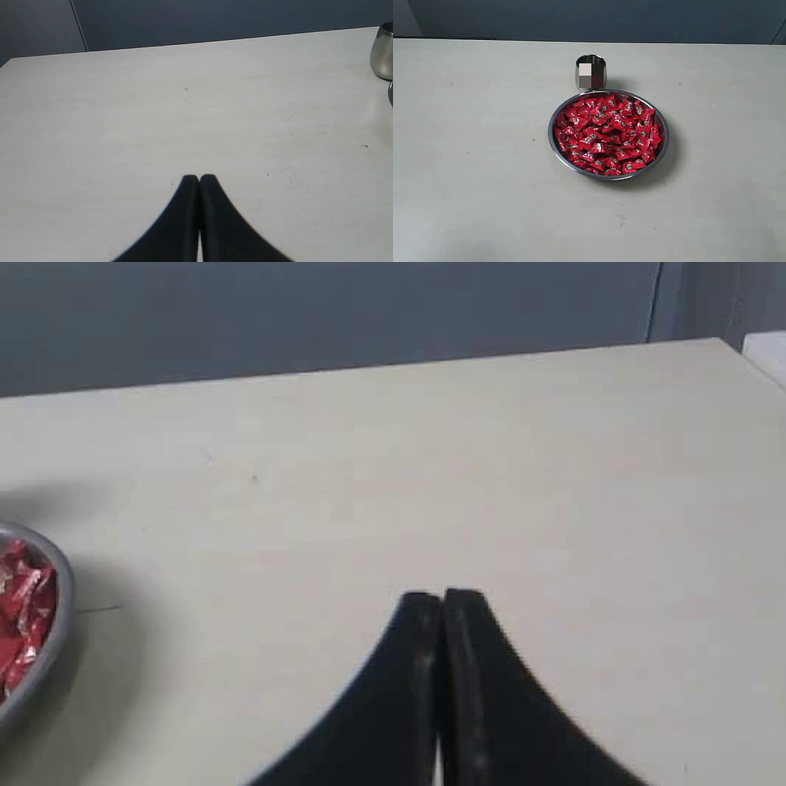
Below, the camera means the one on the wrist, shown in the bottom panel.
**Question:** The steel bowl at 57,620 left of the gripper? Write 1 for yes and 0 for no.
**Answer:** 1

**Question:** How far is the steel bowl at 57,620 in front of your fingers, counting only the gripper's forward direction? No need to be exact.
**Answer:** Close to 207 mm.

